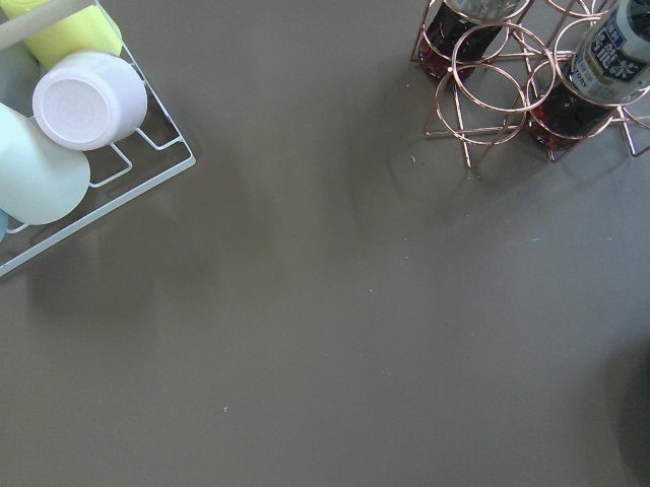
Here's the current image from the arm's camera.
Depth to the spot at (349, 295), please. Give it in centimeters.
45.5 cm.
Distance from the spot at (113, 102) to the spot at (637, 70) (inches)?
14.9 in.
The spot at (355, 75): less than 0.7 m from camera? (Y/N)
Y.
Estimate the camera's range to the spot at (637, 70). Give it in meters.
0.345 m.
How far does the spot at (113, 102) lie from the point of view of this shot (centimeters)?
33.2 cm.
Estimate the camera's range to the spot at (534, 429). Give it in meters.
0.427 m.
